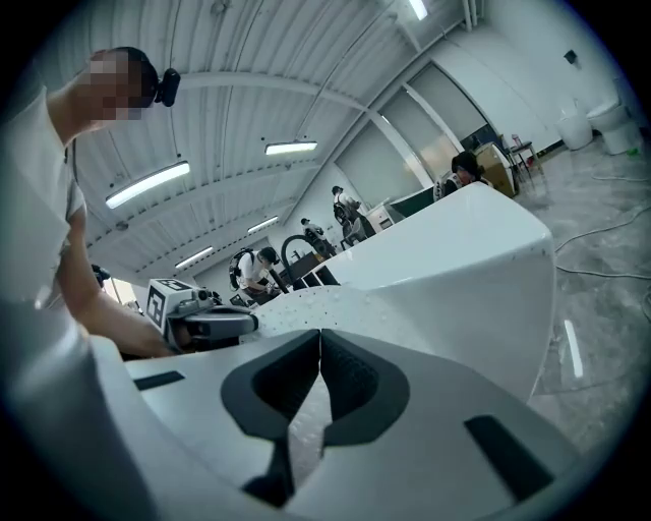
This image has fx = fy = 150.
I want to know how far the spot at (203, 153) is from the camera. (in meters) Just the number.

1.69

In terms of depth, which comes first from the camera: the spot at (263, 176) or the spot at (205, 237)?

spot at (263, 176)

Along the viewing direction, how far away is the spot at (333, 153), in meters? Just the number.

3.75

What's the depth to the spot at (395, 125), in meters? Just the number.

2.56

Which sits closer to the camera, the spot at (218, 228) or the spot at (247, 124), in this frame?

spot at (247, 124)

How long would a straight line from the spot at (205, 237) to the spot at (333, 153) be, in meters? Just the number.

4.34

